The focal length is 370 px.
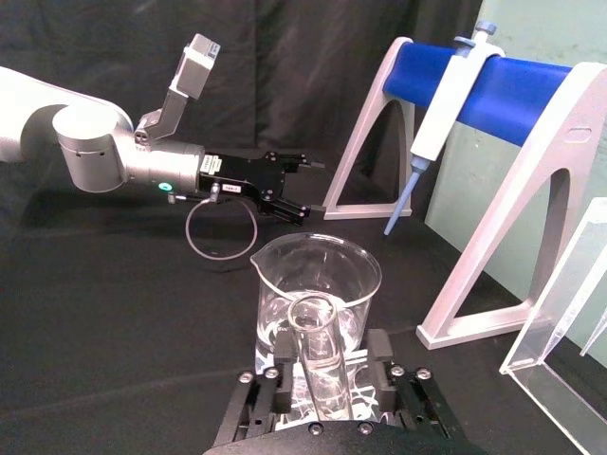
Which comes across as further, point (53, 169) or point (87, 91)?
point (87, 91)

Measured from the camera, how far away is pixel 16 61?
676 mm

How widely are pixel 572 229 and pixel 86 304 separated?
48.7 centimetres

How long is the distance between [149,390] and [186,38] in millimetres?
663

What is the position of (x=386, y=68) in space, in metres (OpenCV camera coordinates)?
(0.114, -0.218, 0.508)

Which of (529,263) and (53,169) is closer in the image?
(53,169)

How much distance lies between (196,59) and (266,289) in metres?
0.21

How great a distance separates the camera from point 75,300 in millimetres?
384

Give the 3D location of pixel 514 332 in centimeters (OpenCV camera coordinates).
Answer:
(23.9, 11.8, 41.9)

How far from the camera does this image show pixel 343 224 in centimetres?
60.4

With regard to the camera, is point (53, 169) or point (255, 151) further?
point (255, 151)

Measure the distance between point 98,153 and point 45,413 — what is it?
0.25m

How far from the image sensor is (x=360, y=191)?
0.72 meters

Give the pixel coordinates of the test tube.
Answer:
(318, 360)

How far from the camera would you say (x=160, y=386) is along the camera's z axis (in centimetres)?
31.0

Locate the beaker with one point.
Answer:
[318, 285]

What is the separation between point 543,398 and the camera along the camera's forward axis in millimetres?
338

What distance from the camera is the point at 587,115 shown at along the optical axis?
0.29m

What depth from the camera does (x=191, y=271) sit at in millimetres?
447
